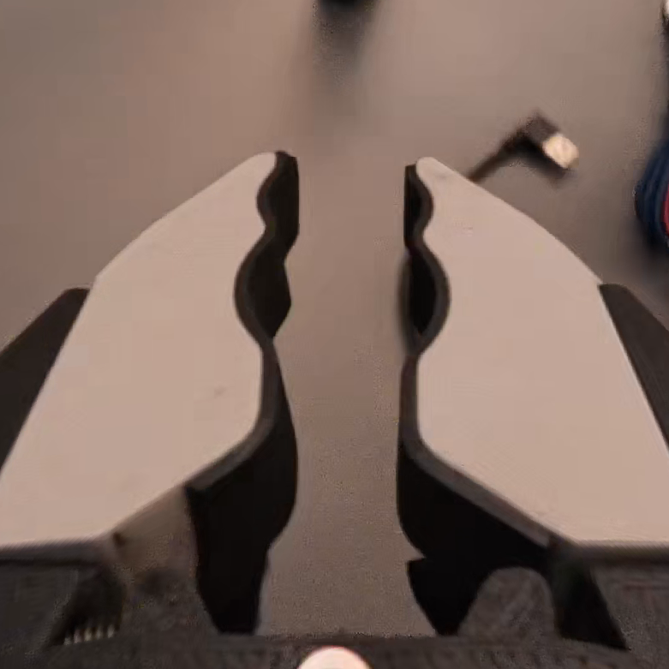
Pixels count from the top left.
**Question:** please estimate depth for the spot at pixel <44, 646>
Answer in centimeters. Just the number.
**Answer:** 6.3

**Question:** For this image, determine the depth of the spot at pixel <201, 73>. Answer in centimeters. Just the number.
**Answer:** 29.3

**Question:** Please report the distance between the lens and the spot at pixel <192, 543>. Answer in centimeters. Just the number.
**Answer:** 7.4

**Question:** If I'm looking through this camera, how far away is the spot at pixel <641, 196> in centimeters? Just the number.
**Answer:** 28.8

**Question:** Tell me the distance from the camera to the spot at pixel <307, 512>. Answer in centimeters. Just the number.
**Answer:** 24.0

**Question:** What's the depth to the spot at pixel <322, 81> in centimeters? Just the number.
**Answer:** 30.0

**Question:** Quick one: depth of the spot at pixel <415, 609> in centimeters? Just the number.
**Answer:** 23.5

